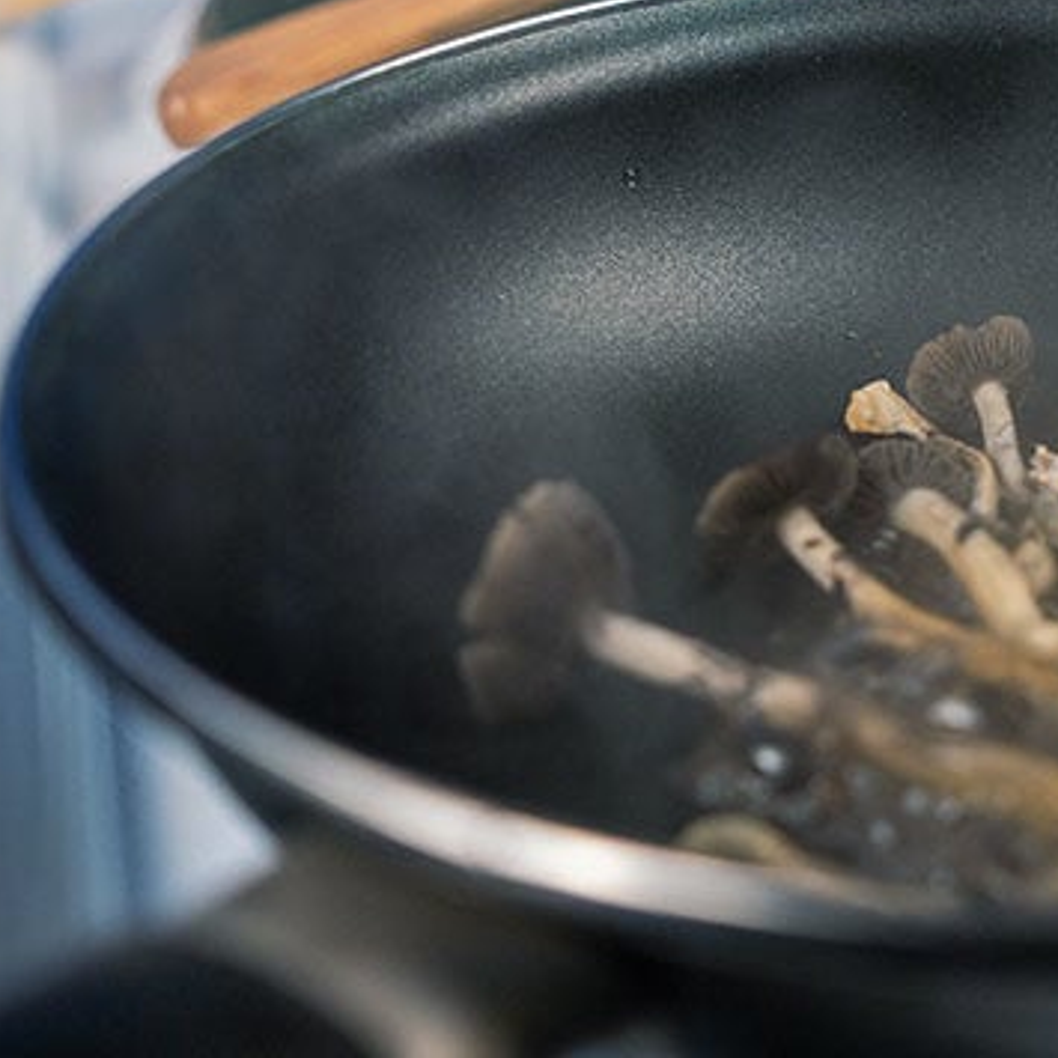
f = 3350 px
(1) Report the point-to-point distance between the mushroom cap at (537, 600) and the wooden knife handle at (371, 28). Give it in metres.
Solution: 0.18m.
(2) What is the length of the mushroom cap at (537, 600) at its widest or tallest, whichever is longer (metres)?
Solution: 0.03m.
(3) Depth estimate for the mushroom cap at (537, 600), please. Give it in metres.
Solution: 0.41m.
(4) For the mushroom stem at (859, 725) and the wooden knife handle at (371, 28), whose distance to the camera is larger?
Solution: The wooden knife handle.
